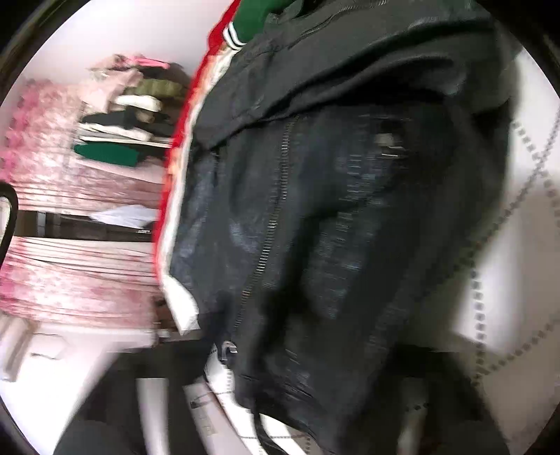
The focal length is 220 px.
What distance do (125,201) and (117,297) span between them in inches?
33.35

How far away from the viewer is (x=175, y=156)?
0.668 meters

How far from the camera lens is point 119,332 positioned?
1.342 meters

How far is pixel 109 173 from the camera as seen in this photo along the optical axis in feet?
3.991

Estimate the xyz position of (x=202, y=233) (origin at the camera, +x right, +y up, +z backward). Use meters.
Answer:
(-0.119, 0.004, -0.306)

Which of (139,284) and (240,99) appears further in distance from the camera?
(139,284)

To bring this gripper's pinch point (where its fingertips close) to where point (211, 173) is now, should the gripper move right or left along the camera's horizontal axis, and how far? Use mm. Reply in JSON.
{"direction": "left", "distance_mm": 109}

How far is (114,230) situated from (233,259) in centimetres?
184.2

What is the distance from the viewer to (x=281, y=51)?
0.545 feet

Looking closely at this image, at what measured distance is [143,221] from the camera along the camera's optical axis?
1.563m

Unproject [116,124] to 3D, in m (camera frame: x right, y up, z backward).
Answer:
(-1.215, 0.819, -1.054)

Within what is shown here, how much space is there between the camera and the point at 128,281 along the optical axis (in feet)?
5.286

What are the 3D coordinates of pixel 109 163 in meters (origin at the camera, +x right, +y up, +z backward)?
(-1.314, 0.557, -1.168)

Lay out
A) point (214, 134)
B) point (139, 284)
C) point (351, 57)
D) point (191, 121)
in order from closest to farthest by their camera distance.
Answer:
point (351, 57)
point (214, 134)
point (191, 121)
point (139, 284)

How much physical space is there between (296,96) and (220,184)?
0.155 metres

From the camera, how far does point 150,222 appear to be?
63.29 inches

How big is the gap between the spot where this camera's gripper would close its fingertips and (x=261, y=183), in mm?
102

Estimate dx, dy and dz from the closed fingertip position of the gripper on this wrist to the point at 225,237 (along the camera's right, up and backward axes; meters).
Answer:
(-0.064, 0.034, -0.104)

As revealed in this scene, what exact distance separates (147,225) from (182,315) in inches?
60.80

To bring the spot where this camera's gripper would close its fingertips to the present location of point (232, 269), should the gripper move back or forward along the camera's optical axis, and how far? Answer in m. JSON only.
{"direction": "forward", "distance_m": 0.085}

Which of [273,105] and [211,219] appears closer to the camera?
[273,105]

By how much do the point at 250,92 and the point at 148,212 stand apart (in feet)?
5.748

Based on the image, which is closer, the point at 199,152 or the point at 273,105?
the point at 273,105

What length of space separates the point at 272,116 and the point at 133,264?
2.039 metres

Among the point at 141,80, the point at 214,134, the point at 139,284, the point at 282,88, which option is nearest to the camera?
the point at 282,88

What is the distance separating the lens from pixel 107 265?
147.1 cm

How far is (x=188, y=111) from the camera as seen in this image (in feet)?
2.117
